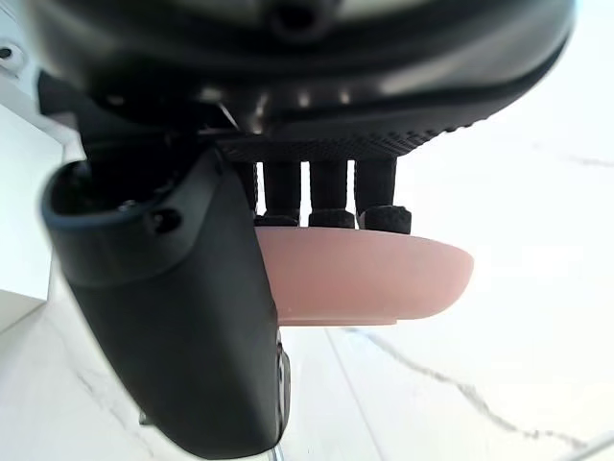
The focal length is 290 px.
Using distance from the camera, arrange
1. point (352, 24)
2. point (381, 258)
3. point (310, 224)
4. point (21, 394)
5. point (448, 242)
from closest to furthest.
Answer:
point (352, 24), point (381, 258), point (310, 224), point (448, 242), point (21, 394)

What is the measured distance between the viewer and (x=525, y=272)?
0.429 meters

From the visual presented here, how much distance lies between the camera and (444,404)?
40.9 centimetres

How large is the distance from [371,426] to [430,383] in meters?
0.107

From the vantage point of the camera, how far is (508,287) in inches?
16.93

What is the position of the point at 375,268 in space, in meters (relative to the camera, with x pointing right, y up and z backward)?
(0.019, -0.010, -0.088)

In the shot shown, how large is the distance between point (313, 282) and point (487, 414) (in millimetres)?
448

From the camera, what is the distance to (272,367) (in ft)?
0.237

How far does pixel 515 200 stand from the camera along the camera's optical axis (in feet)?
1.548

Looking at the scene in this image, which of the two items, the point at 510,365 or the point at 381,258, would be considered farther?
the point at 510,365

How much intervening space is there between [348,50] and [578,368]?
51.3 centimetres

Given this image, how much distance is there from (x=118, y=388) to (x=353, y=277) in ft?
2.333

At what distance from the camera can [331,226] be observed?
0.134 meters

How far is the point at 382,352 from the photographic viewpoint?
18.08 inches

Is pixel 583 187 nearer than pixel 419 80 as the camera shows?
No

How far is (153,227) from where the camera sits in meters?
0.042

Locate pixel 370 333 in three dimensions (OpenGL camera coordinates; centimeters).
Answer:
(9.6, -16.2, -47.5)

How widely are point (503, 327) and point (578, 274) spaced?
0.417 ft

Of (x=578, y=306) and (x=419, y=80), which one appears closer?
(x=419, y=80)

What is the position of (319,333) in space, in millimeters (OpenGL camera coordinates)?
(13, -172, -505)

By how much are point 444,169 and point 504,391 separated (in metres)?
0.365

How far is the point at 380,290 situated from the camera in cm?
8.9

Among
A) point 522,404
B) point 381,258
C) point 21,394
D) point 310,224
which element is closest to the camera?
point 381,258
